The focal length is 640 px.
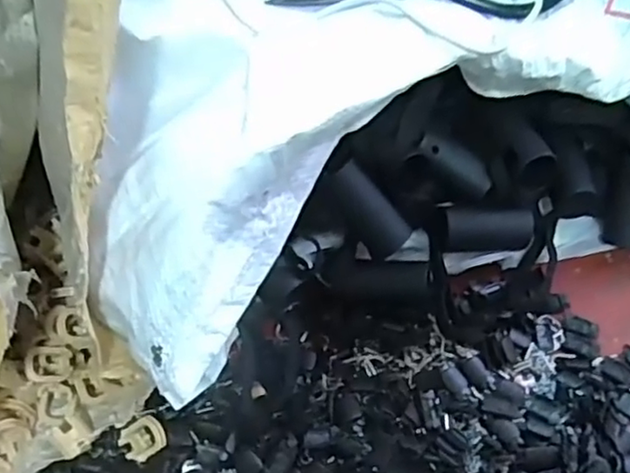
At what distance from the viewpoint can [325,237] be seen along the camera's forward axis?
0.421 meters

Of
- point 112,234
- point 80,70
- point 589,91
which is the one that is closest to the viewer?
point 80,70

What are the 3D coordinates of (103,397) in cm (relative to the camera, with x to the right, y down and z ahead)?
(-12.8, 10.0, 38.2)

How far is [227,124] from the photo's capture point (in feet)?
1.263

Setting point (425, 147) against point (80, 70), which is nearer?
point (80, 70)

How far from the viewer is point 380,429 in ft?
1.172

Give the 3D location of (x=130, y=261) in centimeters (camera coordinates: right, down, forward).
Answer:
(-9.6, 1.6, 34.1)

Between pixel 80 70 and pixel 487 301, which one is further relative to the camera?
pixel 487 301

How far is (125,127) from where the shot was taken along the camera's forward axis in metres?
0.398

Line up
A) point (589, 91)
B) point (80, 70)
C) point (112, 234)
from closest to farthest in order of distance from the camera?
1. point (80, 70)
2. point (112, 234)
3. point (589, 91)

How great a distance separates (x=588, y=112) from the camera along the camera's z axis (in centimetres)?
43.6

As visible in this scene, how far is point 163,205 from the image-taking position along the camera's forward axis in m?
0.351

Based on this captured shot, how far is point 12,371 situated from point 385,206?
0.242 m

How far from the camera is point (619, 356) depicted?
1.349ft

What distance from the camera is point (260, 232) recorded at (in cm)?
34.8

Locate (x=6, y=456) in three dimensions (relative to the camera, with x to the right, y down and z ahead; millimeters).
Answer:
(-181, 131, 365)

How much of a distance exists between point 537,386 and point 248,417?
18.3cm

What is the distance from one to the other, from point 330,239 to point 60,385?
0.618 feet

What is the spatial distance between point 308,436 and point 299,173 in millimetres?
150

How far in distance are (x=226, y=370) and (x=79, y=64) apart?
0.196m

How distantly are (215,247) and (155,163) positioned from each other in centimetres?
6.9

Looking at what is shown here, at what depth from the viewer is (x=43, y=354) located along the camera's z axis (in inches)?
14.98

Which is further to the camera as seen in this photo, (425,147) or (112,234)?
(425,147)
